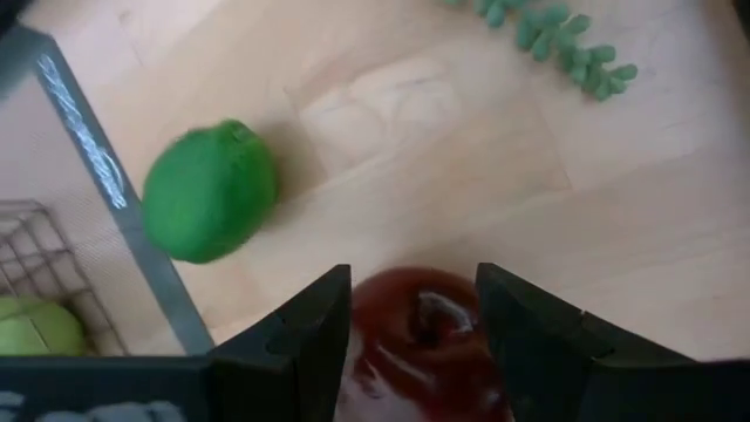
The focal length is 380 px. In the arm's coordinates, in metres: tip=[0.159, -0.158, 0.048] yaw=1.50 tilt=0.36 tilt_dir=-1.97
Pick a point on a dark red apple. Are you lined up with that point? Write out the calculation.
Dark red apple: at (424, 341)
Going straight down, the gripper lands at: (445, 226)
Gap right in the picture ≈ 0.004 m
Gap up in the picture ≈ -0.021 m
Picture right, in the arm's axes = (cos(yaw), sin(yaw)) = (cos(1.50), sin(1.50)) = (0.071, 0.997)
Picture up, in the arm's axes = (-sin(yaw), cos(yaw)) = (-0.997, 0.071)
Move = gap right × picture right + gap up × picture up = 0.004 × (0.071, 0.997) + (-0.021) × (-0.997, 0.071) = (0.021, 0.002) m
New position = tip + move = (0.159, -0.158) + (0.021, 0.002) = (0.180, -0.156) m
Length of the move = √(0.021² + 0.002²) = 0.021 m
Lined up (within 0.02 m)? 0.021 ≥ 0.02, so no
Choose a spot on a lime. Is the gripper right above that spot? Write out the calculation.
Lime: at (209, 190)
Going straight down, the gripper lands at: (445, 226)
Gap right in the picture ≈ -0.082 m
Gap up in the picture ≈ 0.017 m
Picture right, in the arm's axes = (cos(yaw), sin(yaw)) = (cos(1.50), sin(1.50)) = (0.071, 0.997)
Picture up, in the arm's axes = (-sin(yaw), cos(yaw)) = (-0.997, 0.071)
Move = gap right × picture right + gap up × picture up = -0.082 × (0.071, 0.997) + 0.017 × (-0.997, 0.071) = (-0.023, -0.081) m
New position = tip + move = (0.159, -0.158) + (-0.023, -0.081) = (0.136, -0.239) m
Length of the move = √((-0.023)² + (-0.081)²) = 0.084 m
Lined up (within 0.02 m)? 0.084 ≥ 0.02, so no
